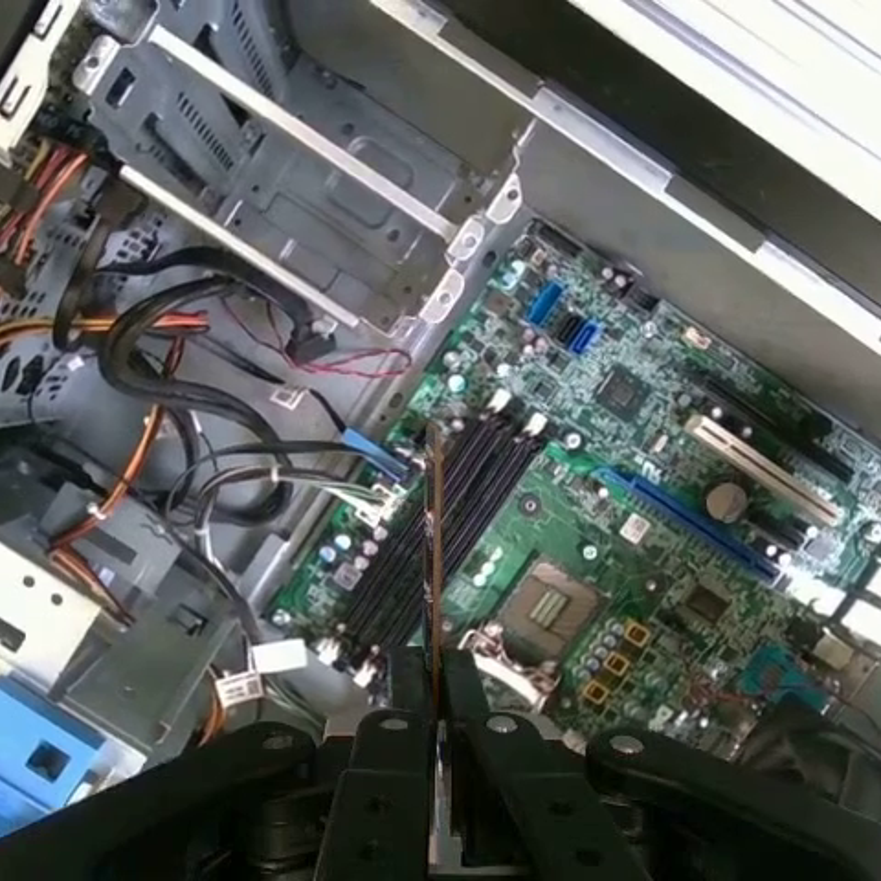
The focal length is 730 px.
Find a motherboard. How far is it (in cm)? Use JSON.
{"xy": [645, 487], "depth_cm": 35.4}
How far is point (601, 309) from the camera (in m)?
0.354
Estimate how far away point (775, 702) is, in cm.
34.8
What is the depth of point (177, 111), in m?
0.259
